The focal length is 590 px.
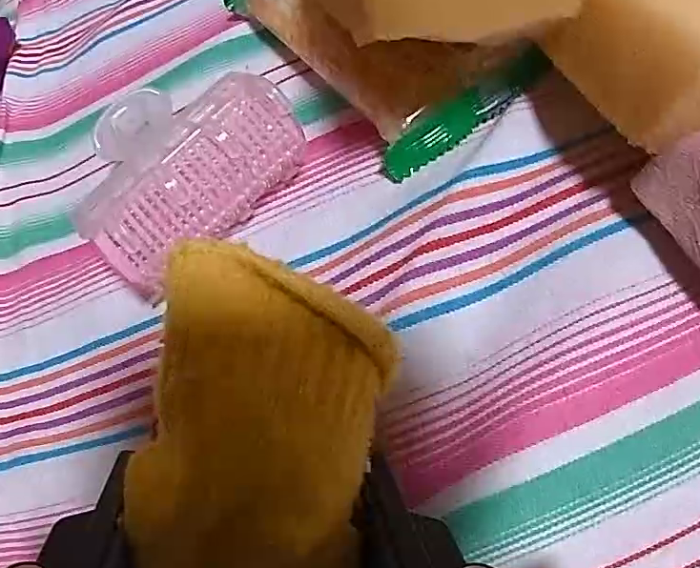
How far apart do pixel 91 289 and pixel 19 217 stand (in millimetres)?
53

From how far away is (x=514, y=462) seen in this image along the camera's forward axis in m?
0.120

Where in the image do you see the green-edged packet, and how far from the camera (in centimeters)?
(403,76), 15.1 centimeters

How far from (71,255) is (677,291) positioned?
17.9 cm

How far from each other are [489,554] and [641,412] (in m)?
0.045

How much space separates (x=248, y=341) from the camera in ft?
0.291

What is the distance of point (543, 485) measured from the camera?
0.116 meters

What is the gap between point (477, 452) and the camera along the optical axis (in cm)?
12.3

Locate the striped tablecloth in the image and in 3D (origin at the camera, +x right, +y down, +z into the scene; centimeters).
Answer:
[680,505], at (7.3, 4.5, 10.6)

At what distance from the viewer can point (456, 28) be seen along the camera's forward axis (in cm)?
11.6

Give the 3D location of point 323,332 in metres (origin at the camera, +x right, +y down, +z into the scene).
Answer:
(-0.004, 0.007, 0.090)

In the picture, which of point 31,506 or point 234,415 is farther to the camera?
point 31,506

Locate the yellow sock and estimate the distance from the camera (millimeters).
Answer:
[260,457], 89 millimeters

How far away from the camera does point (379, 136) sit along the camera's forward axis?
167 millimetres

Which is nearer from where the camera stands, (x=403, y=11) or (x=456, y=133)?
(x=403, y=11)

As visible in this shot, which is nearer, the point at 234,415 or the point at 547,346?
the point at 234,415

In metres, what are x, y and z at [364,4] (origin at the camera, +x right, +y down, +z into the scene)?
(0.005, -0.057, 0.110)

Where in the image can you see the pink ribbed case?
(198, 181)

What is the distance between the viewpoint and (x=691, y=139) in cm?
11.2

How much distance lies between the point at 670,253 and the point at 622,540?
0.224 ft

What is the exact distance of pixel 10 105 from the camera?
0.215m
